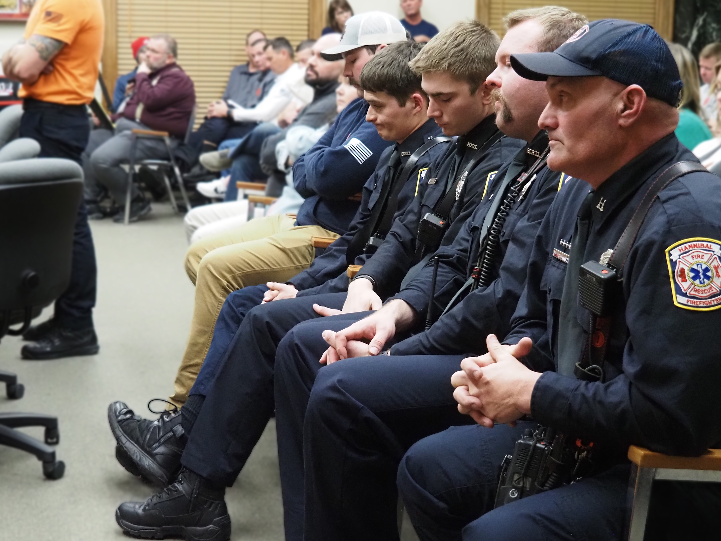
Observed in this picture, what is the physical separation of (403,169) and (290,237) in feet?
1.79

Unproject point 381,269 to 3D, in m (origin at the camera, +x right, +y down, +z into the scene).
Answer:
(0.05, 0.00, 2.17)

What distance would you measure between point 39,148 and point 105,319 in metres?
1.20

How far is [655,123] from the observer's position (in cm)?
131

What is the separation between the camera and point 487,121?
205cm

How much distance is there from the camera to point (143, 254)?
18.4 feet

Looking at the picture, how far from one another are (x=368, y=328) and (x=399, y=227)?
0.48 meters

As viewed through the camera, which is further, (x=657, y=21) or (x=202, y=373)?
(x=657, y=21)

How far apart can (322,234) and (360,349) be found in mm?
1031

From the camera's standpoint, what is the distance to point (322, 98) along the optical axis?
12.9 ft

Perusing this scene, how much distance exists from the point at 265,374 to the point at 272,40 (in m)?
5.09

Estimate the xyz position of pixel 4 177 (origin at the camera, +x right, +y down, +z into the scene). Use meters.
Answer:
(-0.99, -0.26, 2.37)

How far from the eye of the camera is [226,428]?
6.69ft

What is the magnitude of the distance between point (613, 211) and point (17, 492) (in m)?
1.79

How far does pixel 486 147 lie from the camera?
2.02 meters

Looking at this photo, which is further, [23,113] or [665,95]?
[23,113]

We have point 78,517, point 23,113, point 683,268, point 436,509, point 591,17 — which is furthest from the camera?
point 591,17

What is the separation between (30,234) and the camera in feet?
8.23

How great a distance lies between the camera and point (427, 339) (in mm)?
1737

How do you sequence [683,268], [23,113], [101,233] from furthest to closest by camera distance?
[101,233]
[23,113]
[683,268]

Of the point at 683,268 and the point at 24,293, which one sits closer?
the point at 683,268

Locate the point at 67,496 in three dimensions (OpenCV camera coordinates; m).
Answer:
(-0.79, 0.61, 2.29)

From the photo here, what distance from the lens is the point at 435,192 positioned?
2147mm
